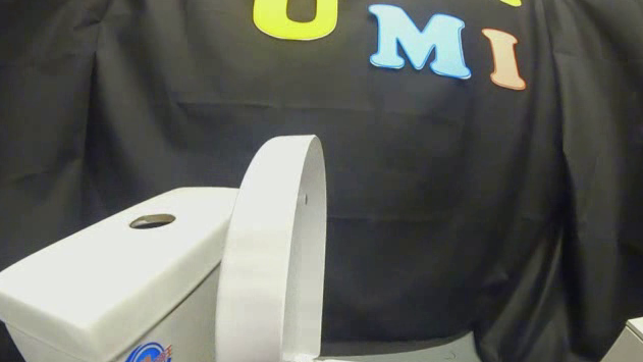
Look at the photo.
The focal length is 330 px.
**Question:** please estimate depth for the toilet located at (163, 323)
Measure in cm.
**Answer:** 18 centimeters

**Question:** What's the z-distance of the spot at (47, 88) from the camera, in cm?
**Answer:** 70 centimeters

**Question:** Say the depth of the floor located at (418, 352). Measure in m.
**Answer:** 0.98 meters

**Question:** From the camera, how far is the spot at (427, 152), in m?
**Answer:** 1.07 meters

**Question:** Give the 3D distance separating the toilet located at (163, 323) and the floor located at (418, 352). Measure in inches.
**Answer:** 42 inches

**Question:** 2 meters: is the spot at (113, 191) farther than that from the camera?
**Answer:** no

